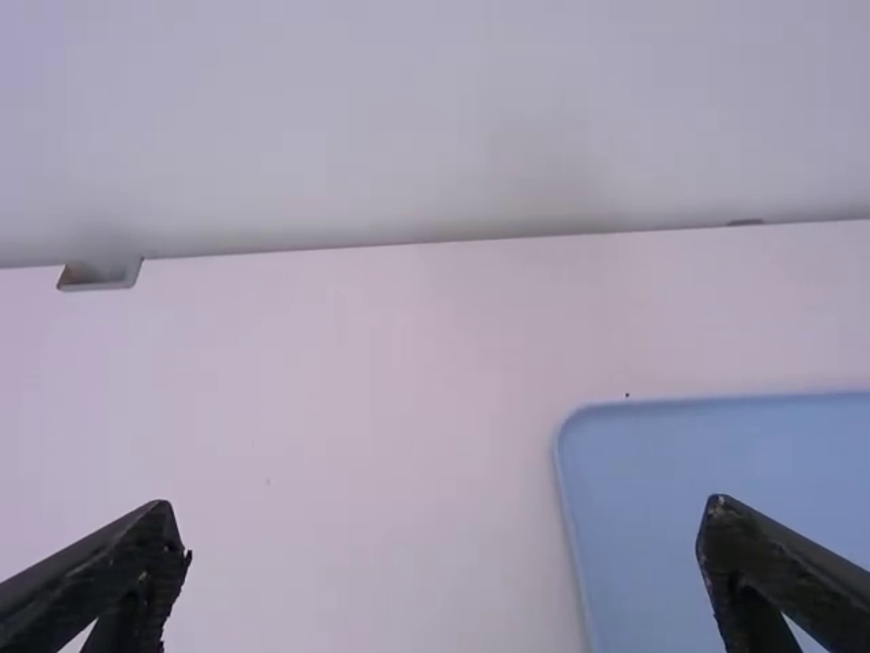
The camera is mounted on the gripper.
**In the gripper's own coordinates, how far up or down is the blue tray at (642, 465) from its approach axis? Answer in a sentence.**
It's 15.3 centimeters down in the gripper's frame.

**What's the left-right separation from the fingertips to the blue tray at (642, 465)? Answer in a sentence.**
That's 13.0 centimeters right.

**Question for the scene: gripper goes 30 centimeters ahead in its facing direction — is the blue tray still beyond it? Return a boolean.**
false

